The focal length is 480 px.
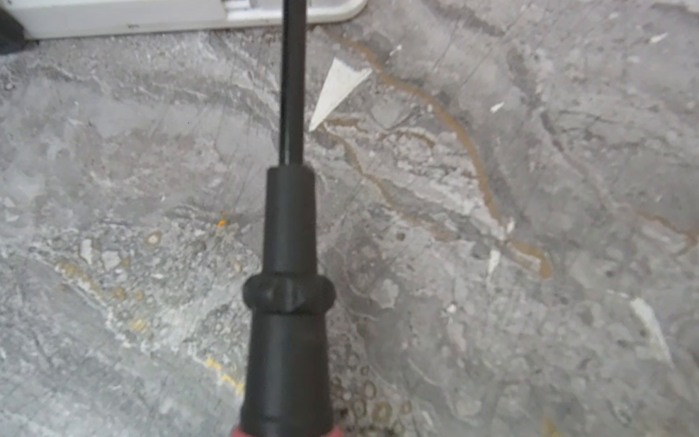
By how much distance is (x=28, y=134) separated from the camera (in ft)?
0.397

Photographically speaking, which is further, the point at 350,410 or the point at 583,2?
the point at 583,2

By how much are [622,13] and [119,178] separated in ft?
0.416

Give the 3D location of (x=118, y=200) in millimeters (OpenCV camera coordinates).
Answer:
(-60, -4, 115)

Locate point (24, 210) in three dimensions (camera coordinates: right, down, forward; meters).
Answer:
(-0.087, -0.002, 0.115)

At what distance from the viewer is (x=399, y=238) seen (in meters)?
0.111

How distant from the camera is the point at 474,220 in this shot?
11.1 centimetres

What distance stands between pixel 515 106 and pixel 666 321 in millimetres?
52

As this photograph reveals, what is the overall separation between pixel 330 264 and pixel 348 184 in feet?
0.061

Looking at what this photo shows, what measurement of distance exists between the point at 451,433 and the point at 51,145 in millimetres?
120

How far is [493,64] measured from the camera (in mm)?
121

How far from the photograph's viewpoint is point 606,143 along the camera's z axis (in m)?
0.115

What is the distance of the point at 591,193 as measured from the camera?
112 millimetres

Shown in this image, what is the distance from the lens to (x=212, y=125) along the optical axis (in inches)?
4.71

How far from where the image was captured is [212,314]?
0.107 meters

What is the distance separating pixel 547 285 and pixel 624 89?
0.046 metres

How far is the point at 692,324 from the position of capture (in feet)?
0.344

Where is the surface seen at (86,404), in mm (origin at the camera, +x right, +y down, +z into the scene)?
(-62, 41, 102)

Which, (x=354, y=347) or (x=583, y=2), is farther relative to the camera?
(x=583, y=2)

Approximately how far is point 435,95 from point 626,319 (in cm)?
6.1
